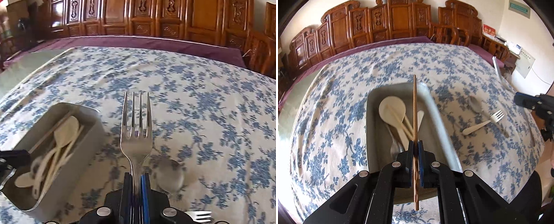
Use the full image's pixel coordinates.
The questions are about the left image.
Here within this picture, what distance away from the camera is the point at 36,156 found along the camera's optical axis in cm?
28.3

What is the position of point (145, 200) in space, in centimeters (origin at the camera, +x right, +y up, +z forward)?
(0.4, -4.8, 8.5)

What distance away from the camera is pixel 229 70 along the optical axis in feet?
1.741

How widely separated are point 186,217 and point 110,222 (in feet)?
0.120

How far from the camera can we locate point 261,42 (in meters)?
0.637

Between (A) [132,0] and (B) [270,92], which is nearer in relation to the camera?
(B) [270,92]

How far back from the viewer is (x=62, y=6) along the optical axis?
55.69 inches

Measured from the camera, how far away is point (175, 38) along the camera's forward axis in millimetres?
1188

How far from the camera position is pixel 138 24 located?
1.246m

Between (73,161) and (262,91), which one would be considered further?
(262,91)

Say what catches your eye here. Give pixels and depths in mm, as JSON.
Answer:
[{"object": "metal fork", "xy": [136, 141], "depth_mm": 139}, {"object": "tray", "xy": [93, 141], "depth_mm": 271}, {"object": "spoon", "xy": [171, 175], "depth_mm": 250}]

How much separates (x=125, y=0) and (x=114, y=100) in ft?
3.913

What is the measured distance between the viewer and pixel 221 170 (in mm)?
249

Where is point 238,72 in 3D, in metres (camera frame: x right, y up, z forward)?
(0.355, 0.152, 0.523)

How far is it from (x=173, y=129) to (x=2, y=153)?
0.968 ft

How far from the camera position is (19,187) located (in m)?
0.217

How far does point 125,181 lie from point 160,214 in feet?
0.121

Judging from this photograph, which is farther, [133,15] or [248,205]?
[133,15]
